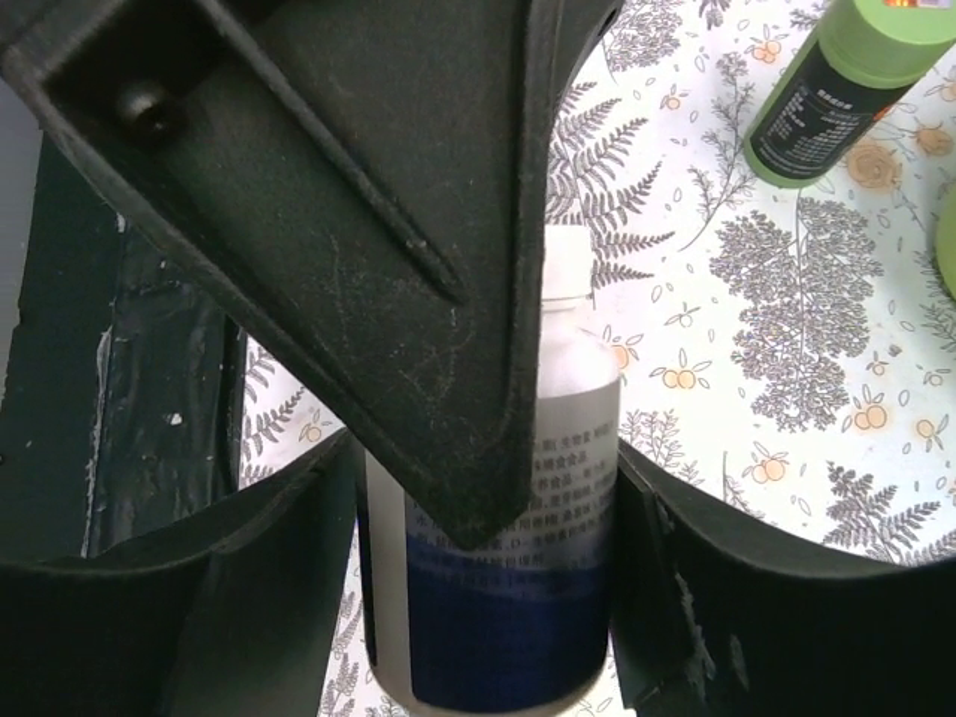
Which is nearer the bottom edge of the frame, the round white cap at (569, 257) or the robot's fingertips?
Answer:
the robot's fingertips
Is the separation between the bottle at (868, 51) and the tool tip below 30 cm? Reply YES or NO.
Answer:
YES
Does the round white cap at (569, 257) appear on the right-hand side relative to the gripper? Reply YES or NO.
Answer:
YES
